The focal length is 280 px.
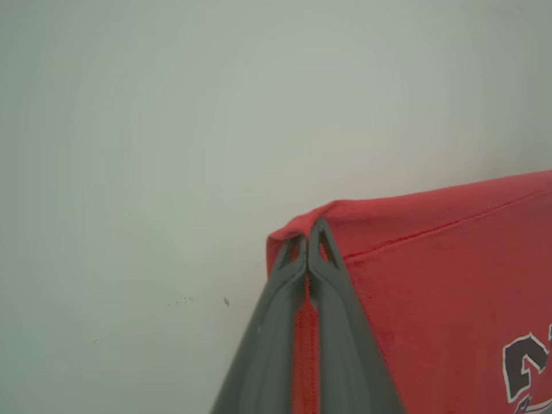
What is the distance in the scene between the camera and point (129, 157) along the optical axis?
0.895 ft

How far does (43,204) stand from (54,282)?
0.230ft

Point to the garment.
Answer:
(451, 259)

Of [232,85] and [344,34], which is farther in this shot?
[344,34]

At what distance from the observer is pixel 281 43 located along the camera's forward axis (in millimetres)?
305

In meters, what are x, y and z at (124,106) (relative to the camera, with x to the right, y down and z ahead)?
(-0.138, -0.092, 0.269)

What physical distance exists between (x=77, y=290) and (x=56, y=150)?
12.8 cm

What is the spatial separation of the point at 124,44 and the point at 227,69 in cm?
9.2

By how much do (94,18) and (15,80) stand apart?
84 millimetres

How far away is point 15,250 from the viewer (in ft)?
0.817

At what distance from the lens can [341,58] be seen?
0.327 meters

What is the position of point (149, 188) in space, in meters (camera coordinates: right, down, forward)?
(-0.121, -0.018, 0.280)

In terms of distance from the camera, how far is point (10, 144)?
246 millimetres

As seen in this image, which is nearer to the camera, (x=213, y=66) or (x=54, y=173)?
(x=54, y=173)

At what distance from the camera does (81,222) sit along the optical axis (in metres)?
0.262

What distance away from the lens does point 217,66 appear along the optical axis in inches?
11.38

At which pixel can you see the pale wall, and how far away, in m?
(107,143), 0.267 m

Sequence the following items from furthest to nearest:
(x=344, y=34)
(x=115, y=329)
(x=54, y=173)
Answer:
1. (x=344, y=34)
2. (x=115, y=329)
3. (x=54, y=173)

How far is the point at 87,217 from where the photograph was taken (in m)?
0.264
